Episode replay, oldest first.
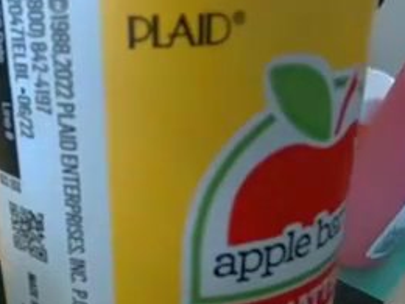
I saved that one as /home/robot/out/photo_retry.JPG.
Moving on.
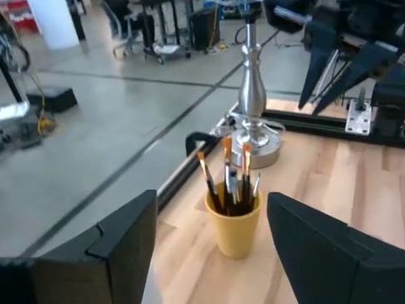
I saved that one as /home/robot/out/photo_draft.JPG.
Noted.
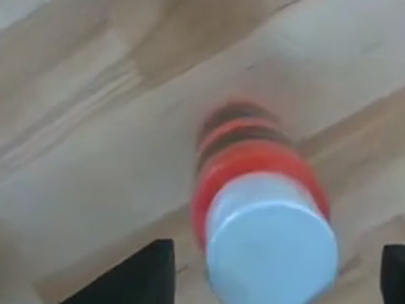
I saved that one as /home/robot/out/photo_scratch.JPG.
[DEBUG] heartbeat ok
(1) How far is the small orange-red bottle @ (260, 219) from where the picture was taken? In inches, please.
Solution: 4.0
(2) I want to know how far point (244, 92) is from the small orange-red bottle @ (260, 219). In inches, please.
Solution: 3.9
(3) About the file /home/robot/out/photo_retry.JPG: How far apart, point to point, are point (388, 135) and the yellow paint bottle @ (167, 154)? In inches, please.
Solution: 9.7
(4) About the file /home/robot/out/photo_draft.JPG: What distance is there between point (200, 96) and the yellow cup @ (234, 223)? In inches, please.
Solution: 110.1
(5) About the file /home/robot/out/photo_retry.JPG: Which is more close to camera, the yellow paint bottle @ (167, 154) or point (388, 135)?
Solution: yellow paint bottle @ (167, 154)
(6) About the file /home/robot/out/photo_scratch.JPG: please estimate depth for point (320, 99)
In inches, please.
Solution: 7.7
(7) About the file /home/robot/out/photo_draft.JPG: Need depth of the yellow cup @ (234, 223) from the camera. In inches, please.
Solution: 14.5
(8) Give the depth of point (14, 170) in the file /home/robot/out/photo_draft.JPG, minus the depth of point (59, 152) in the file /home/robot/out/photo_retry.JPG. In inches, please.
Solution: 85.7
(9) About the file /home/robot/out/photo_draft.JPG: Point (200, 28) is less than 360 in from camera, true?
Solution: Yep
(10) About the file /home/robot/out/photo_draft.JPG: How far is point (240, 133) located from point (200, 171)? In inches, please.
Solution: 5.0
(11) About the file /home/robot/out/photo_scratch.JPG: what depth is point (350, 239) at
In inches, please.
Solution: 8.3
